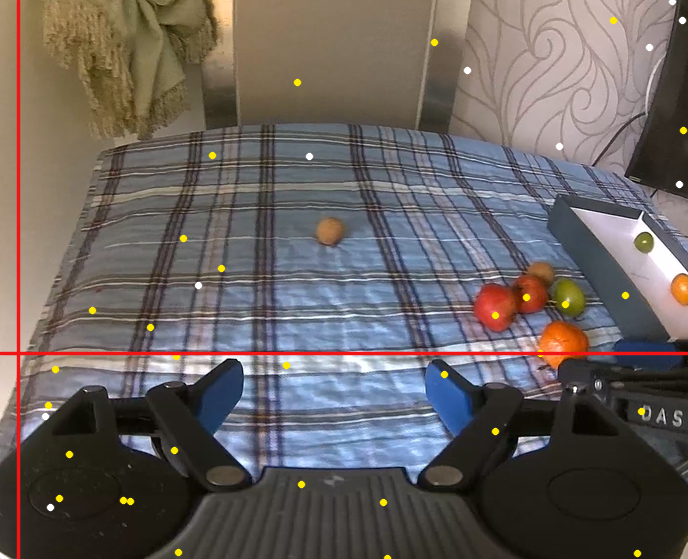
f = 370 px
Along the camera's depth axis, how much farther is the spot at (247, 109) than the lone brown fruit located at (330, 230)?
20 cm
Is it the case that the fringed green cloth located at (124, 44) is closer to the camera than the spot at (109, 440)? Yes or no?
No
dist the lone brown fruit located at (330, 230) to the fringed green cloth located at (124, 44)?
30 cm
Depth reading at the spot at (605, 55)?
49 cm
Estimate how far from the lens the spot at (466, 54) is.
51 cm
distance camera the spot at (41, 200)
30 cm
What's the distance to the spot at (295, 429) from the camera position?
19 cm
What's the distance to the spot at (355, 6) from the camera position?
42 cm
